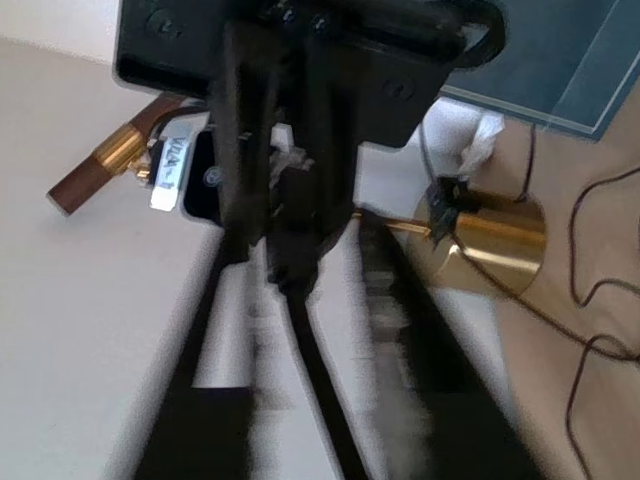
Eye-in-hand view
How far are the surface at column 15, row 377 and the surface at column 84, row 451 from each other?
97 millimeters
How far are the surface at column 46, row 280 and the surface at column 106, row 286 from each other?
61 millimeters
How far are the surface at column 8, row 421 and the surface at column 86, row 212 from each other?
248 millimeters
Quick one: the surface at column 8, row 421 nearer the lens than the surface at column 8, row 152? Return a boolean.
True
Between the surface at column 84, row 451 and the surface at column 86, row 212, what's closest to the camera?
The surface at column 84, row 451
I want to know how far the surface at column 106, row 286 is from the camera.
565 millimeters
Is the surface at column 15, row 377 nearer than 1000 millimeters to the camera or not? Return a boolean.
True
Estimate depth: the surface at column 46, row 280.
549 millimeters
